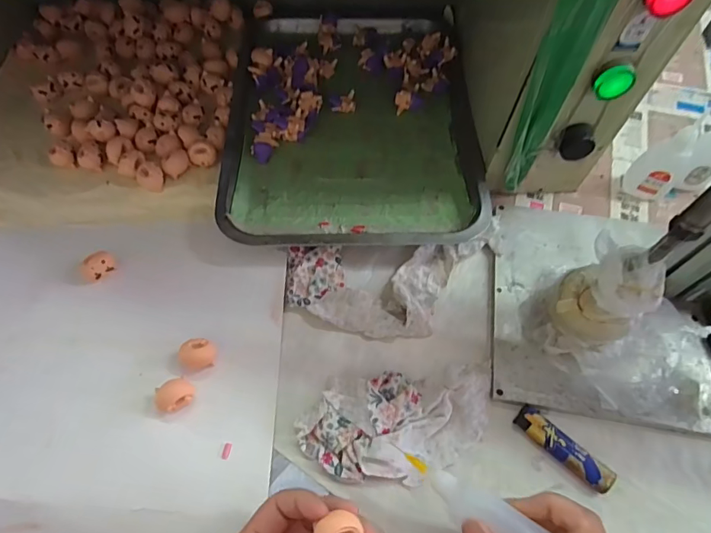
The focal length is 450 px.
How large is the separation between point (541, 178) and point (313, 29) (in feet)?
1.12

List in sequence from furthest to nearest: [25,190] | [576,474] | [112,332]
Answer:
[25,190], [112,332], [576,474]

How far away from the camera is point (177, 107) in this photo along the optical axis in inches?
19.52

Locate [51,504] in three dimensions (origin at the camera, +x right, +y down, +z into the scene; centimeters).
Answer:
(-23.7, 18.6, 33.3)

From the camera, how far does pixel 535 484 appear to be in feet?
1.15

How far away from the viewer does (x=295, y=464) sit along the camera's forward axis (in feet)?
1.15

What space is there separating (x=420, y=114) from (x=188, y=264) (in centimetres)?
30.4

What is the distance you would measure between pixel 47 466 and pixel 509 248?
44.8 centimetres

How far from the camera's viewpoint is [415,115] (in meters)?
0.52

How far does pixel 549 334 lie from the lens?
0.40 metres

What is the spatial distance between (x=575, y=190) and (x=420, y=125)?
17.8cm

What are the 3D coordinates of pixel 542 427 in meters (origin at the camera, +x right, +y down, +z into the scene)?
(0.148, 0.129, 0.361)

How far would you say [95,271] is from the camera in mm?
406

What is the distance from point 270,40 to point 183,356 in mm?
402

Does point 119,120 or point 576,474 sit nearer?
point 576,474

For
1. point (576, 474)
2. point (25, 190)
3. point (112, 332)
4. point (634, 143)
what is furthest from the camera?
point (634, 143)

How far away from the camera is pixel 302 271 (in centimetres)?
42.4

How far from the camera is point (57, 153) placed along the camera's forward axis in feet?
1.49

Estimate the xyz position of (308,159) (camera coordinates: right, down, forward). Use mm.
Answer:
(-51, -113, 488)

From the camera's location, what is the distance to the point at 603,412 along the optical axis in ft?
1.21

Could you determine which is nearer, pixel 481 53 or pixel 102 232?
pixel 102 232

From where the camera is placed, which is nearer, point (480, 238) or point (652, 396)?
point (652, 396)

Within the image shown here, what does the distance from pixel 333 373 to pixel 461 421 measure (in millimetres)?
113
